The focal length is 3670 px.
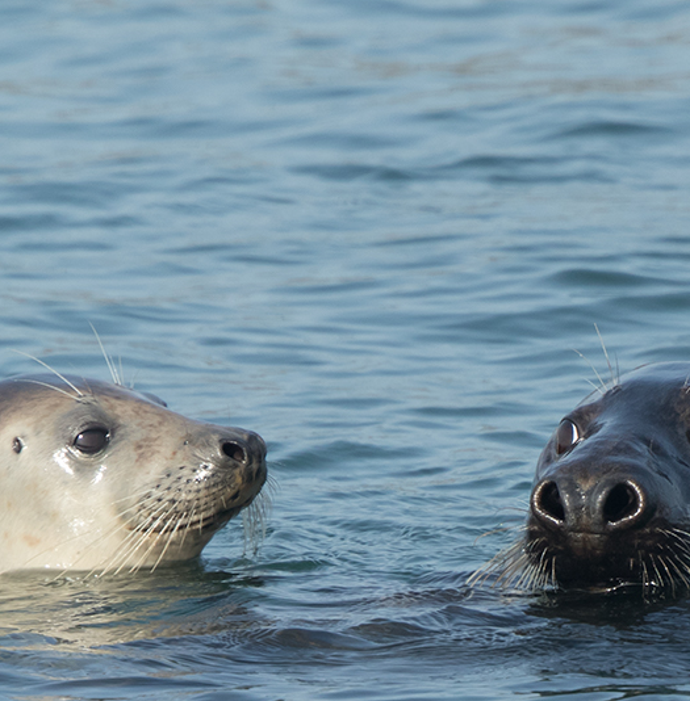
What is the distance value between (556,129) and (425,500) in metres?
15.4

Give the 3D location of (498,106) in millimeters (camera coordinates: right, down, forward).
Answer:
(1550, -2457, 36985)

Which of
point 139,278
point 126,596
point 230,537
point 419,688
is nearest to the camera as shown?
point 419,688

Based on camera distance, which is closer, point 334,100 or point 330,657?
point 330,657

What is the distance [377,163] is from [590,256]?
5553 millimetres

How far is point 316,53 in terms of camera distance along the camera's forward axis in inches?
1633

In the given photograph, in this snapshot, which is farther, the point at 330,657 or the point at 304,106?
the point at 304,106

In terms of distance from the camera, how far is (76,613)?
47.7 ft

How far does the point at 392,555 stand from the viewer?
57.8 ft

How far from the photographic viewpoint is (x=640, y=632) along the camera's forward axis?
41.6ft

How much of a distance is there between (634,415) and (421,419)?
350 inches

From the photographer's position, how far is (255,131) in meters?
35.5

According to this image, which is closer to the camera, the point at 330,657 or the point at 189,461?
the point at 330,657

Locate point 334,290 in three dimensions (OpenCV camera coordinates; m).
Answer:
(-0.08, -0.44, 27.10)

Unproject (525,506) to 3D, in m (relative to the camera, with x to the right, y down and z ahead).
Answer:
(0.96, 0.83, 19.47)

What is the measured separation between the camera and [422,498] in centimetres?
1974

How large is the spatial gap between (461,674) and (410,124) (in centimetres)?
2335

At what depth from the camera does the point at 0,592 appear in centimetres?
1513

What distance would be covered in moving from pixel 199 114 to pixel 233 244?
26.6 ft

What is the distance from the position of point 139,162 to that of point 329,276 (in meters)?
6.57

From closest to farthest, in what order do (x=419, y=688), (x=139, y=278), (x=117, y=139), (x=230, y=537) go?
(x=419, y=688)
(x=230, y=537)
(x=139, y=278)
(x=117, y=139)

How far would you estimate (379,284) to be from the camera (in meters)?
27.3

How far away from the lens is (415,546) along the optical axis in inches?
709
